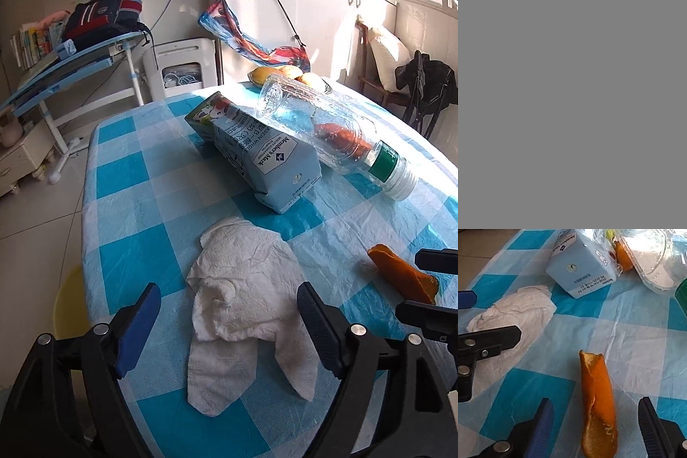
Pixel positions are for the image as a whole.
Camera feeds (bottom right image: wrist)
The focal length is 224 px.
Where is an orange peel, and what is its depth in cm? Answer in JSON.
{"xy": [598, 414], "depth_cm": 11.5}
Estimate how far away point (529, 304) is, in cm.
18.2
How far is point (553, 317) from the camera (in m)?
0.187
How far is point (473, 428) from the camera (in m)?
0.134
